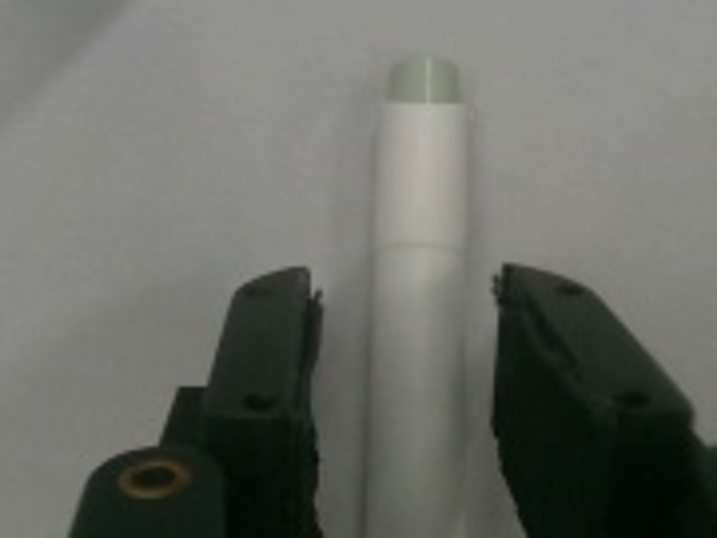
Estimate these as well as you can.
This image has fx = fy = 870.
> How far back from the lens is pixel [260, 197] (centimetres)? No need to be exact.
approx. 13 centimetres
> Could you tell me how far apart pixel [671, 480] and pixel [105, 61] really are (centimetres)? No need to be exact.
approx. 10 centimetres
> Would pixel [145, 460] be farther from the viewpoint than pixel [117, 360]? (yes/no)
no
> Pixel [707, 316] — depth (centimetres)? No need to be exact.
approx. 13 centimetres
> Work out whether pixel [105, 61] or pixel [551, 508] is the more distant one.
pixel [105, 61]
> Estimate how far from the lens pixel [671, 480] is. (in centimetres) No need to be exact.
approx. 7 centimetres
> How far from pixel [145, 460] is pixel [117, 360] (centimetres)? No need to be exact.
approx. 5 centimetres
